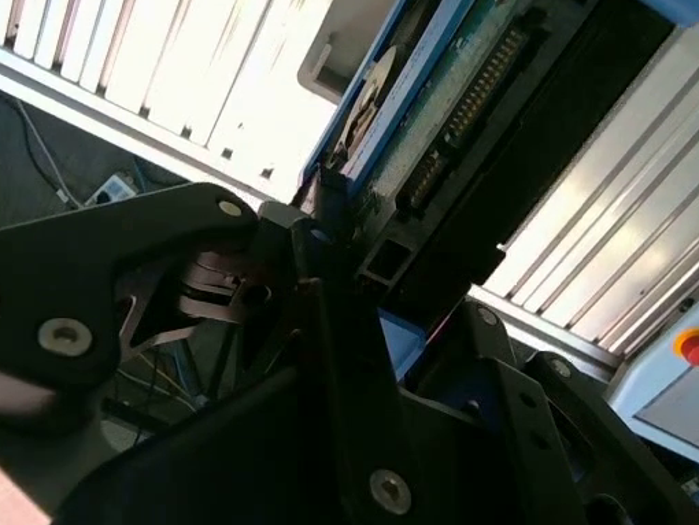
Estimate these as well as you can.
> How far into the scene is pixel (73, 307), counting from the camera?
I'd estimate 0.073 m.
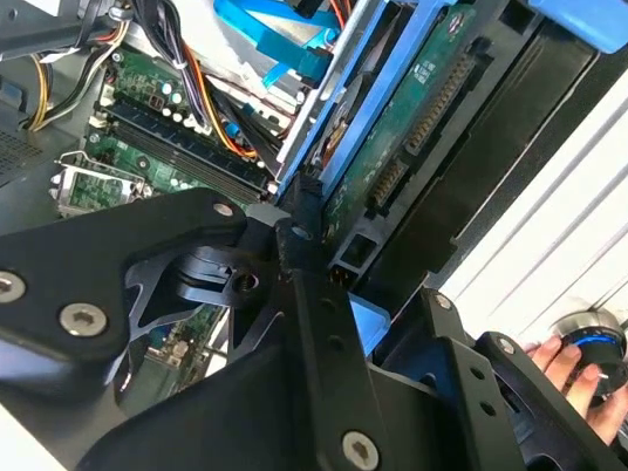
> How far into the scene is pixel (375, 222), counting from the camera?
I'd estimate 0.120 m.
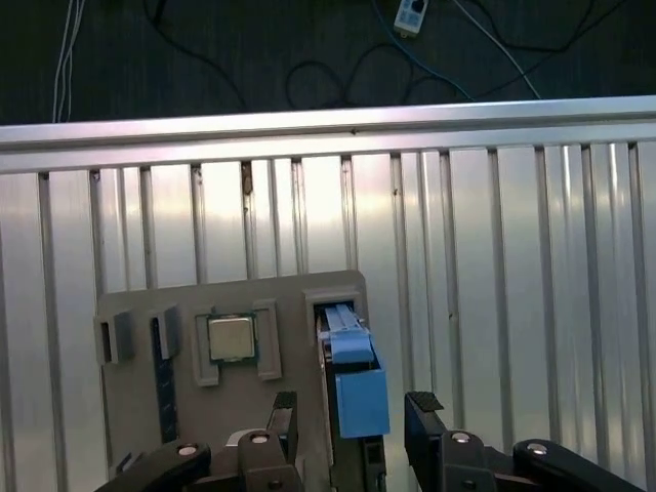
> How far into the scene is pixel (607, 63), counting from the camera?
I'd estimate 1.204 m.
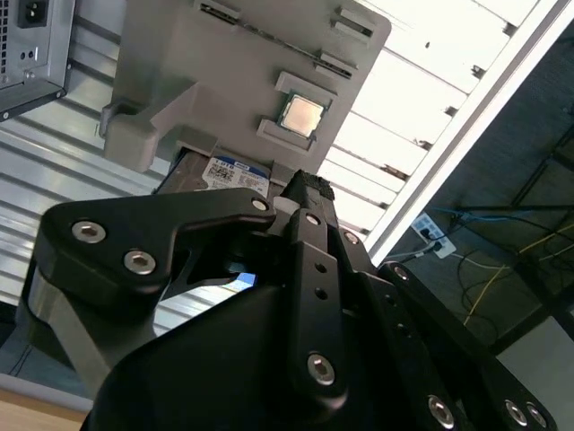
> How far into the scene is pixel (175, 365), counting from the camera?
I'd estimate 0.061 m.
